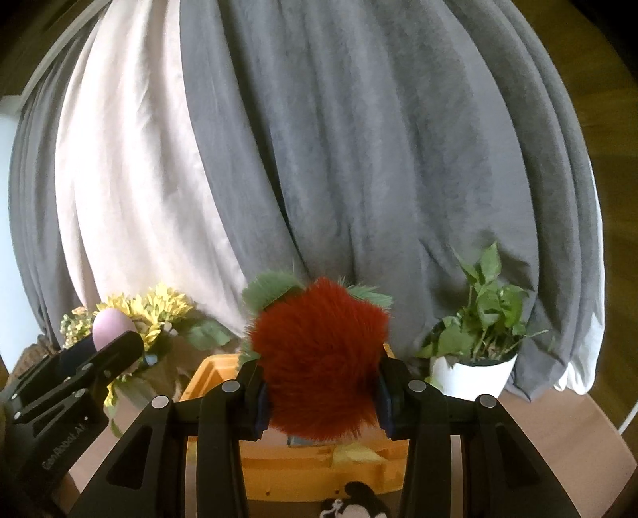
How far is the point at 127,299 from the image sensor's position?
1.257 ft

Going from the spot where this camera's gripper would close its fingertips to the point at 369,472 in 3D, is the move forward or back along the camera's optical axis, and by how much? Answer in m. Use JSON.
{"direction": "forward", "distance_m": 0.077}

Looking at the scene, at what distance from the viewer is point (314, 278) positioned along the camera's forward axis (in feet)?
1.307

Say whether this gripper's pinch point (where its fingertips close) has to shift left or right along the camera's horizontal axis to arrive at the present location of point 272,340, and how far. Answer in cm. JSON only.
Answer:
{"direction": "left", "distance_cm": 2.1}

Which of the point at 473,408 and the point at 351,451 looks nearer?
the point at 473,408

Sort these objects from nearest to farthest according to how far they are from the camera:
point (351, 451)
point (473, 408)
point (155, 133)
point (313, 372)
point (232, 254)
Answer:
point (473, 408), point (313, 372), point (351, 451), point (155, 133), point (232, 254)

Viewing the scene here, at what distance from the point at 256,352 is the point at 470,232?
0.348m

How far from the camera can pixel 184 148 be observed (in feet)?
1.235

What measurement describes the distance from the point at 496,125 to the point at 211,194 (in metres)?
0.499

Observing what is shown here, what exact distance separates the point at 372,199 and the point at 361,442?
27.8 cm

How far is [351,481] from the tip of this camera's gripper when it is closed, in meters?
0.209

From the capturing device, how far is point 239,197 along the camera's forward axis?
34.1 cm

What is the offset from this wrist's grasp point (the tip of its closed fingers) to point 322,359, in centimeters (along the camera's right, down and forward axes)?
(-0.1, -0.6, -4.5)

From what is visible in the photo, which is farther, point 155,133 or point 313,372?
point 155,133

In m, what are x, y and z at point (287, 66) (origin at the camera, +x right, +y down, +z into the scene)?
(-0.052, -0.313, 0.268)

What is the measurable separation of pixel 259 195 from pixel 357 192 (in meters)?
0.158

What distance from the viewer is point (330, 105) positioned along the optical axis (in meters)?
0.324

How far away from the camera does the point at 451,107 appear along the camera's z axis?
0.847 ft

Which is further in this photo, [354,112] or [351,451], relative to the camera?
[354,112]

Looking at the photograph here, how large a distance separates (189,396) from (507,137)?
0.565 m

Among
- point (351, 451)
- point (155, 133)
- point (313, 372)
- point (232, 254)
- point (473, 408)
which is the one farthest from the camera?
point (232, 254)

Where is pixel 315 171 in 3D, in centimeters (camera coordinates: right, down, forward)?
(-1.0, -15.0, 33.7)

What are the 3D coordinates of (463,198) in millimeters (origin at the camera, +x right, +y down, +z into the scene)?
(208, -112, 309)

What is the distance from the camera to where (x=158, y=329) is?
0.295 meters

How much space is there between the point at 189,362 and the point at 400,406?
17.76 inches

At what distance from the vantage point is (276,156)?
0.332 meters

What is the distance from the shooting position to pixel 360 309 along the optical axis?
0.322 ft
